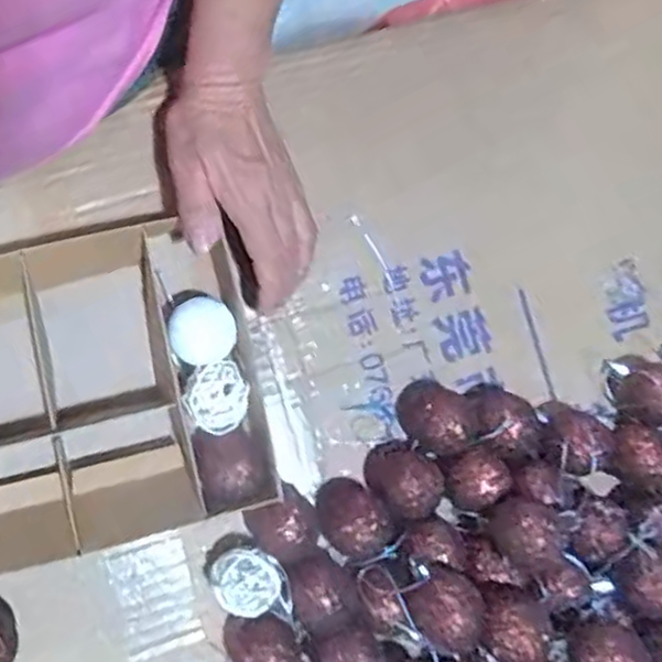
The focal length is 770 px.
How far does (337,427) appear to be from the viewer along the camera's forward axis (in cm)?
49.0

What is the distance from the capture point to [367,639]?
1.495 feet

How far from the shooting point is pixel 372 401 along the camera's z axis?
49.5 centimetres

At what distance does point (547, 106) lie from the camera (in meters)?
0.702

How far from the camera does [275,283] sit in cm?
43.6

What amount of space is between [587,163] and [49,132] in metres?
0.468

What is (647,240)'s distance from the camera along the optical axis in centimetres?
65.7

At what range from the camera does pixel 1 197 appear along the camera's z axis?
1.402ft

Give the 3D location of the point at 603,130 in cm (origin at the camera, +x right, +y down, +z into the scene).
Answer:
(20.8, -16.7, 67.5)

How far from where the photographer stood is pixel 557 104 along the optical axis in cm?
69.6

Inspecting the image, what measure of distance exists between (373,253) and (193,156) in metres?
0.140

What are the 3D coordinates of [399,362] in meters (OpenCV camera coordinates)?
(0.035, 0.016, 0.499)

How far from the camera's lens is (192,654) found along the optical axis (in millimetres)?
457

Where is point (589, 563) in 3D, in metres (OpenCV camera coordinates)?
(0.132, 0.123, 0.490)
